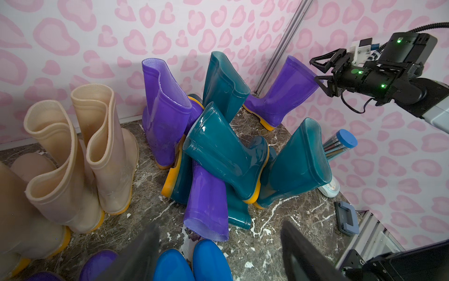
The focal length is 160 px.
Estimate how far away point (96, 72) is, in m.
0.428
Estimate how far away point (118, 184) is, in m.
0.290
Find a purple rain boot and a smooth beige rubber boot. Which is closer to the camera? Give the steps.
Purple rain boot: at (167, 110), depth ~ 31.7 cm
Smooth beige rubber boot: at (111, 142), depth ~ 21.9 cm
Comparison: 21.9 < 31.7
Closer: smooth beige rubber boot
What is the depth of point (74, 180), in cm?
20.4
